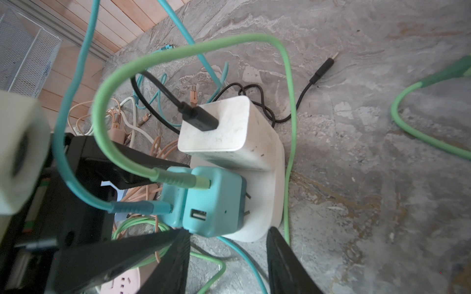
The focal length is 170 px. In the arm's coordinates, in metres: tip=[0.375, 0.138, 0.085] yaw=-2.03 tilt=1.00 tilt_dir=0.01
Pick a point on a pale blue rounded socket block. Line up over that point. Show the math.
Pale blue rounded socket block: pixel (213, 214)
Spot straight below the gripper: (234, 234)
Offset right in the image ≈ -0.003 m
Offset up in the image ≈ 0.011 m
Image right, in the arm's axes = (cos(yaw), sin(yaw)) = (cos(-2.03), sin(-2.03)) = (-0.443, -0.896)
Image up, in the arm's axes = (-sin(yaw), cos(yaw)) = (0.896, -0.443)
Move = offset right × image right + offset up × image up = -0.003 × (-0.443, -0.896) + 0.011 × (0.896, -0.443) = (0.011, -0.002) m
New position = tip + move = (0.375, 0.138) + (0.011, -0.002) = (0.386, 0.136) m
Distance to move = √(0.011² + (-0.002)²) = 0.011 m
Lined up to begin with (within 0.02 m)? 0.011 < 0.02, so yes
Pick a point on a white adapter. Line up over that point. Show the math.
White adapter: pixel (242, 147)
Spot straight below the gripper: (234, 234)
Offset right in the image ≈ 0.024 m
Offset up in the image ≈ 0.042 m
Image right, in the arm's axes = (cos(yaw), sin(yaw)) = (cos(-2.03), sin(-2.03)) = (-0.443, -0.896)
Image up, in the arm's axes = (-sin(yaw), cos(yaw)) = (0.896, -0.443)
Move = offset right × image right + offset up × image up = 0.024 × (-0.443, -0.896) + 0.042 × (0.896, -0.443) = (0.027, -0.040) m
New position = tip + move = (0.375, 0.138) + (0.027, -0.040) = (0.402, 0.098) m
Distance to move = √(0.027² + (-0.040)²) = 0.048 m
Lined up to begin with (within 0.02 m)? 0.048 ≥ 0.02, so no
